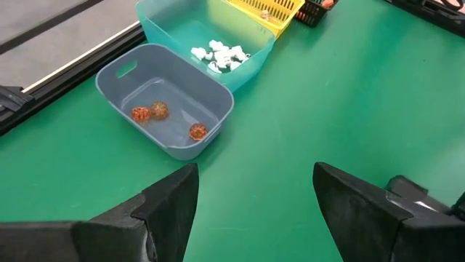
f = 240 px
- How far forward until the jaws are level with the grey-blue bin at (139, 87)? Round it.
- 0.24 metres.
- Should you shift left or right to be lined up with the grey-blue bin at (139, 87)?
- Left.
